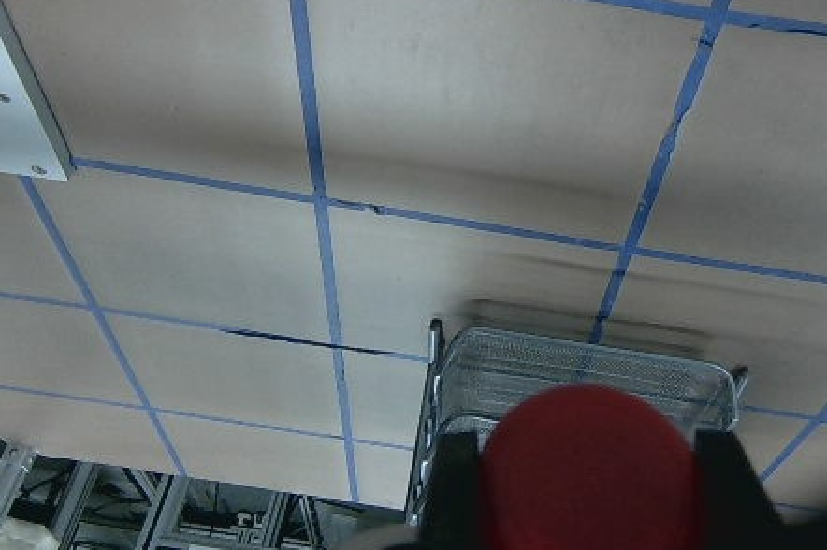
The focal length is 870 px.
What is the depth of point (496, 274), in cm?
71.7
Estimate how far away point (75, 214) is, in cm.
71.9
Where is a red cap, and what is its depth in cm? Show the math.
Location: (590, 479)
Edge pixels: (481, 500), (700, 500)
Apparent span = 700 - 481 = 219 px
Physical span ~ 3.4 cm
Depth = focal length * physical span / apparent span = 870 * 3.4 / 219 = 13.5 cm
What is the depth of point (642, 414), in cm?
13.9
